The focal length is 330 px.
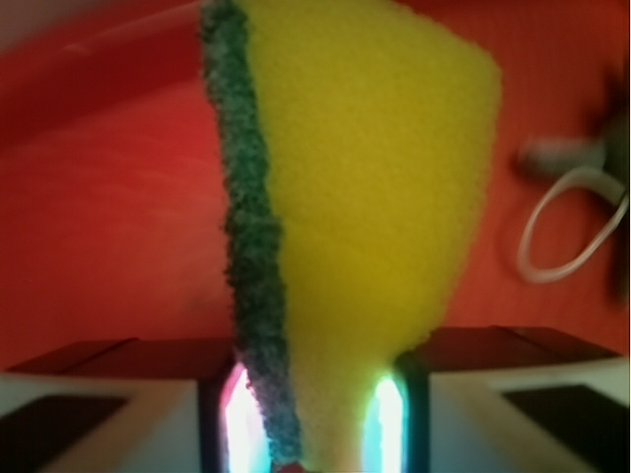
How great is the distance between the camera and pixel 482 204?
9.8 cm

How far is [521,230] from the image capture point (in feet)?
0.322

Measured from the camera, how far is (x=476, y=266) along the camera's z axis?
9.6 cm

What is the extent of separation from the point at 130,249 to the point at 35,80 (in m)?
0.056

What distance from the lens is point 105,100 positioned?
89 millimetres

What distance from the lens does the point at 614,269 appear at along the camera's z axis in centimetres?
9.9

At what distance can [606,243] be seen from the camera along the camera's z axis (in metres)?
0.099

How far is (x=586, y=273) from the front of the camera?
0.322 ft

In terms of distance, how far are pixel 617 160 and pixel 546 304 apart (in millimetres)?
49

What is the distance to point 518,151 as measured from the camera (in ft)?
0.333

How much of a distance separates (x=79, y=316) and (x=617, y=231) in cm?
17.0

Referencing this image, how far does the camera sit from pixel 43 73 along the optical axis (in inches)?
3.35

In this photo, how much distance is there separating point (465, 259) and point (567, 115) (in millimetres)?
67

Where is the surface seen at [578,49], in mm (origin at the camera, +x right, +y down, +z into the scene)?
(106, -73, 109)

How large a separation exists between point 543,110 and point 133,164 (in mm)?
134

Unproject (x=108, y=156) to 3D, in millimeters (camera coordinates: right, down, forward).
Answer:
(-55, -25, 91)

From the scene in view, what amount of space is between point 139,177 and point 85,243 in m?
0.024

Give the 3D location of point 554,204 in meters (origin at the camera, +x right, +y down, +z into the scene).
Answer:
(0.082, -0.012, 0.100)
